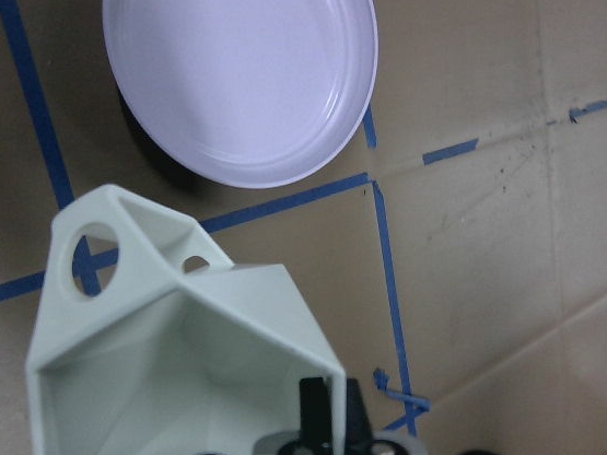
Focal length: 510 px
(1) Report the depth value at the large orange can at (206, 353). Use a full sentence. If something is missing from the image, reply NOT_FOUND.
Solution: NOT_FOUND
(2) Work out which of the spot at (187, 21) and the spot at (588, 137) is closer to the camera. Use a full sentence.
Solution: Of the two, the spot at (187, 21) and the spot at (588, 137), the one nearest the camera is the spot at (187, 21).
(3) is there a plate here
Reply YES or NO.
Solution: YES
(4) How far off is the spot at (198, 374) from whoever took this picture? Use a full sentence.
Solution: The camera's distance to the spot at (198, 374) comes out to 22.6 centimetres.
